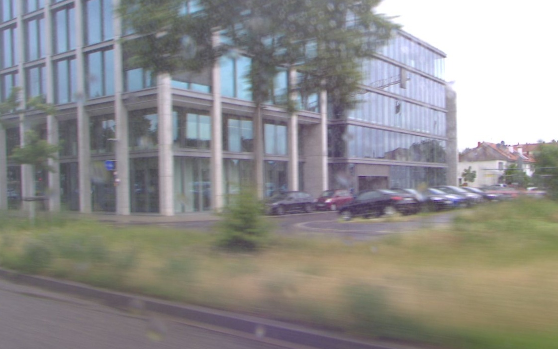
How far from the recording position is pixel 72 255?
8.92 m

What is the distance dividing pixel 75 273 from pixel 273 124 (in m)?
34.4

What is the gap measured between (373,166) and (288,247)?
38.0 metres

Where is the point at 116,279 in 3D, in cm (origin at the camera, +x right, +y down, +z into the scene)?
(-243, 153, 756)

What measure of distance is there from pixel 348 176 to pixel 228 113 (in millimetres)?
14110

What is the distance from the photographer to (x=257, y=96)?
1118 centimetres

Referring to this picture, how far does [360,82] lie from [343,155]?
40057 mm

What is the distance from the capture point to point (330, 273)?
753 cm

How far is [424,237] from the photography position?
429 inches

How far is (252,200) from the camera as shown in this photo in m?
10.7

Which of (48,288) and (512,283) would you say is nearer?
(512,283)

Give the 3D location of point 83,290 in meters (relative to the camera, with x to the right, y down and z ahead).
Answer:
(-2.94, 1.70, 7.65)

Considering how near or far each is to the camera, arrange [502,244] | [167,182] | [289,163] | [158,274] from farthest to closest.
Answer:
1. [289,163]
2. [167,182]
3. [502,244]
4. [158,274]

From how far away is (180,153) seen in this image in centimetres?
3263

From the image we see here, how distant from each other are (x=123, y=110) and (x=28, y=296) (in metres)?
26.1

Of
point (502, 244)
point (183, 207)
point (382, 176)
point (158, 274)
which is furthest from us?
point (382, 176)

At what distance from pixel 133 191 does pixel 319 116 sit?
16.0m

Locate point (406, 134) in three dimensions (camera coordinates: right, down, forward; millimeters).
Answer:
(14221, -4261, 53158)

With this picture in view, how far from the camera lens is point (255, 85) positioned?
1281 cm

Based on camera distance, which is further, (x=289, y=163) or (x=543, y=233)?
(x=289, y=163)

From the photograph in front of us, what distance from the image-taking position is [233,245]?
10.7m

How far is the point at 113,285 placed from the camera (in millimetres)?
7367

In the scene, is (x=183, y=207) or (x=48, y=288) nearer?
(x=48, y=288)
